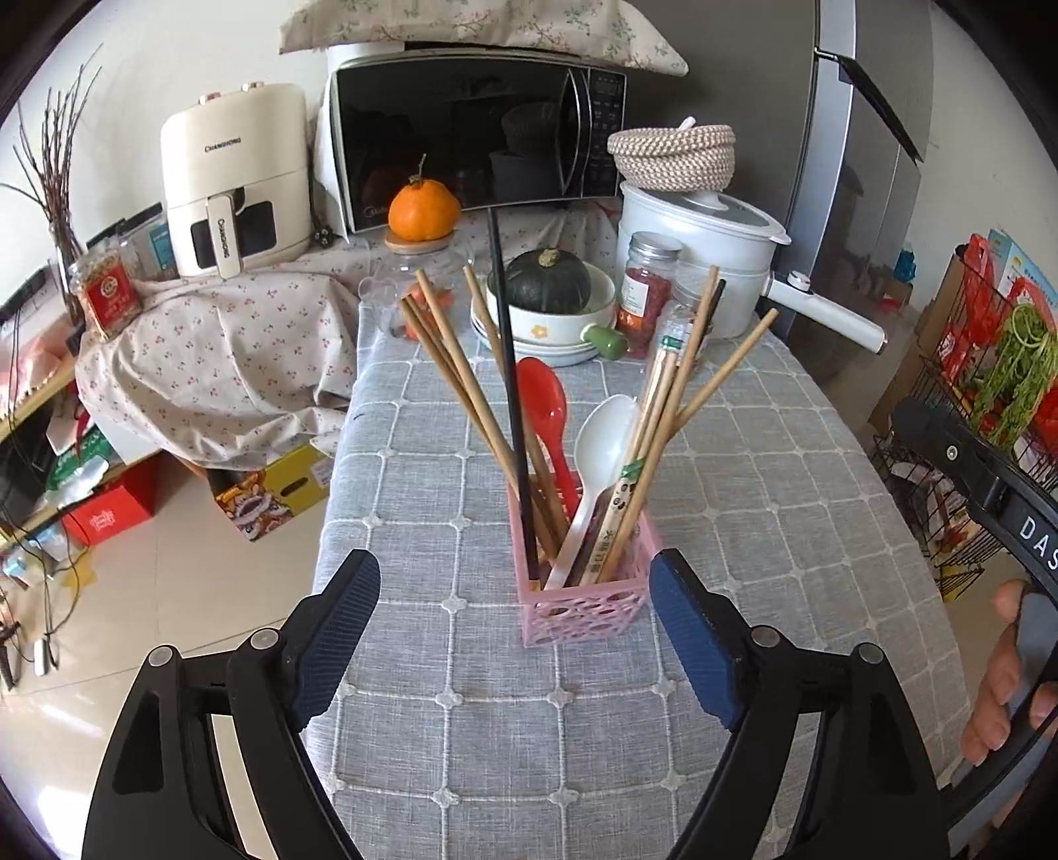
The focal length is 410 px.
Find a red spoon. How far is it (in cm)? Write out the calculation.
Location: (543, 407)
Edges: (534, 357), (570, 517)
Size in pixels = √((570 - 534)² + (517 - 357)²) = 164 px
Actual size ≈ 9.2 cm
Depth = focal length × actual size / size in pixels = 410 × 9.2 / 164 = 23.0 cm
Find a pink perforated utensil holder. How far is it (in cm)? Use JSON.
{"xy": [582, 599], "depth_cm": 19.8}
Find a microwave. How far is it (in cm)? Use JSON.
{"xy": [477, 138], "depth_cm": 45.3}
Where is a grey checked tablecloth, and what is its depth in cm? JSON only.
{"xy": [760, 477], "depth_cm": 35.6}
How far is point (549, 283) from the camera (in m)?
0.41
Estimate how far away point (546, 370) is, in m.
0.21
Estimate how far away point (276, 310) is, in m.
0.47
